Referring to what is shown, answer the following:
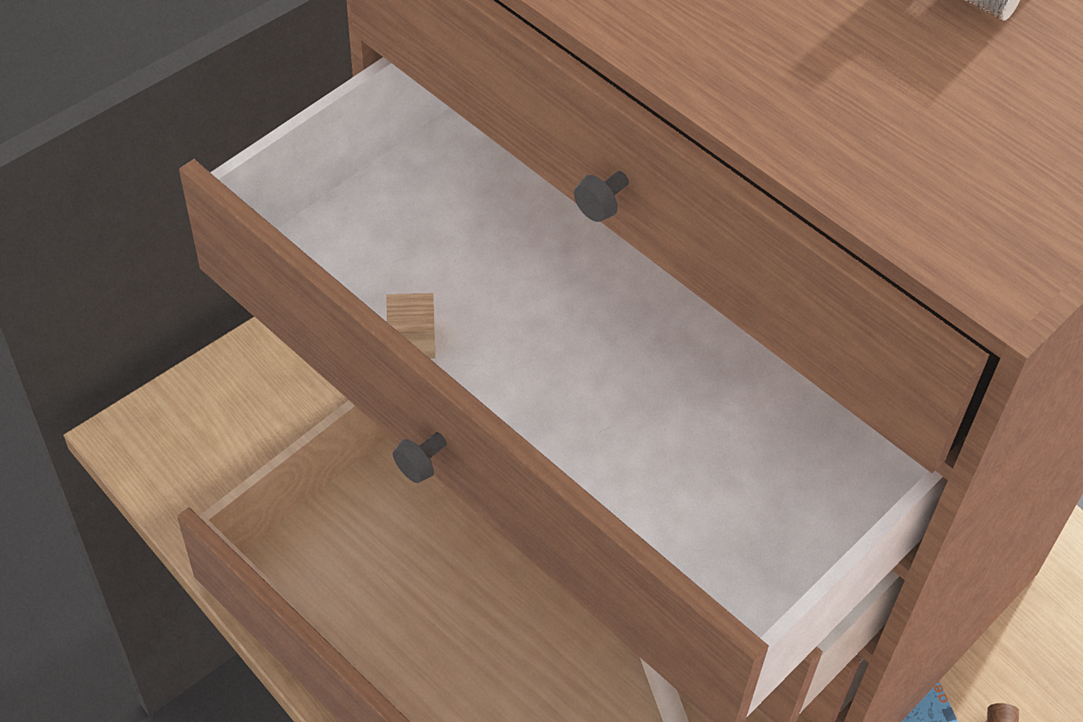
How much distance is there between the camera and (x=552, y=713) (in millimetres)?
1344

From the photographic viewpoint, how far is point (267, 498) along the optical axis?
4.572ft

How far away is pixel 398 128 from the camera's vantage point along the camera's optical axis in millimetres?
1203

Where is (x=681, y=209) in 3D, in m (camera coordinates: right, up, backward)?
(0.078, 0.085, -0.957)

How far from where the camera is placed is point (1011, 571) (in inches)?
51.21

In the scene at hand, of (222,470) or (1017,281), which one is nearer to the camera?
(1017,281)

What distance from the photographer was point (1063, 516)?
133.9cm

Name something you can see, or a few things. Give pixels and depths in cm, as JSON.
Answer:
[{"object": "cube", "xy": [414, 319], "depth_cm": 108.8}]

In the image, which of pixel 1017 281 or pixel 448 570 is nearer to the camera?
pixel 1017 281

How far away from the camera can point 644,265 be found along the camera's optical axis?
115.8 centimetres

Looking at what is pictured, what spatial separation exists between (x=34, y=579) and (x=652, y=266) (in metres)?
1.249

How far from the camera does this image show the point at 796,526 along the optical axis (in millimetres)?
1044

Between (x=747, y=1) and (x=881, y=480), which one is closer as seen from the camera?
(x=747, y=1)

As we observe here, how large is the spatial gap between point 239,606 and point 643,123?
59.9 cm

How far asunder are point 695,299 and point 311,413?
49.4cm

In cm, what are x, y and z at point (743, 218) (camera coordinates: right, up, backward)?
(10.8, 7.6, -91.9)

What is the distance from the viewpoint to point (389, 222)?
117.3cm

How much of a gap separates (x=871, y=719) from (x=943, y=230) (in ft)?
1.549
